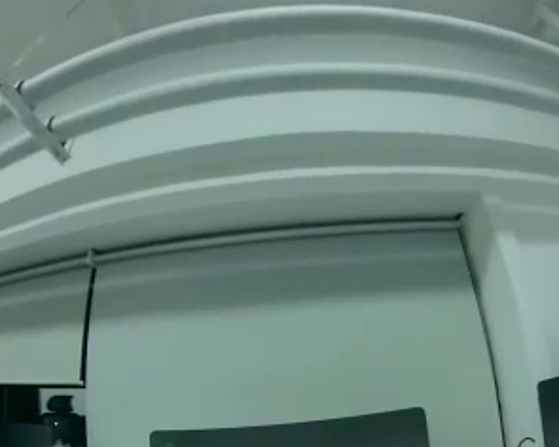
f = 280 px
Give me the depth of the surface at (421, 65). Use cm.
Around 103.3 cm.
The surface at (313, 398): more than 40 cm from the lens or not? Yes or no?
yes
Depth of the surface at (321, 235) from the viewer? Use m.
Close to 1.258 m.
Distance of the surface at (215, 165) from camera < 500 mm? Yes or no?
no
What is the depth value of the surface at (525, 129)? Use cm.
Close to 110.3 cm.
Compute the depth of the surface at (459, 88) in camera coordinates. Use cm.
It's about 92.3 cm away.
